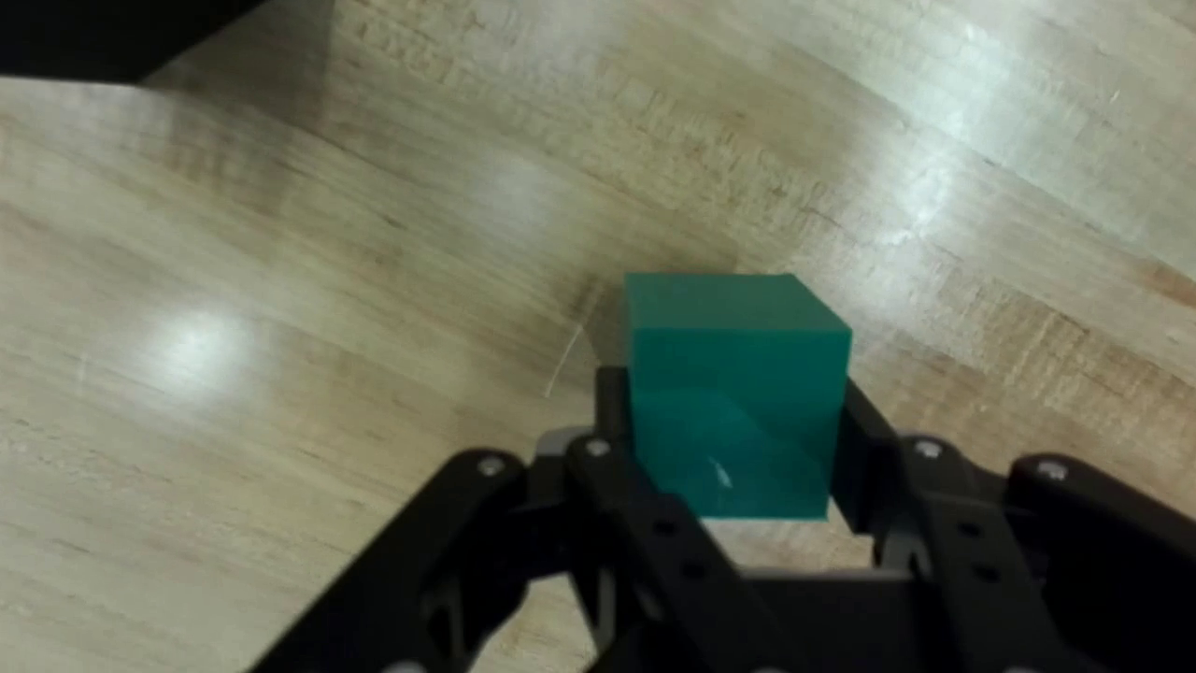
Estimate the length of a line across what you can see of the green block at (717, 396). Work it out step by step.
True size: about 4.5 cm
Edge pixels: (631, 396), (843, 397)
Size in the image = sqrt((843 - 631)^2 + (397 - 396)^2) = 212 px
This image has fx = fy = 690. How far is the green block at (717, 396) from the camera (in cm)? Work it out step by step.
Distance from the camera = focal length * true size / size in the image = 690 * 4.5 / 212 = 14.6 cm
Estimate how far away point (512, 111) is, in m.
0.181
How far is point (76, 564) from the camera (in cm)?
21.5
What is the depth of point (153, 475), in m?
0.207
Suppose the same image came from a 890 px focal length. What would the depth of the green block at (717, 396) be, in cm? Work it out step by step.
Distance from the camera = focal length * true size / size in the image = 890 * 4.5 / 212 = 18.9 cm
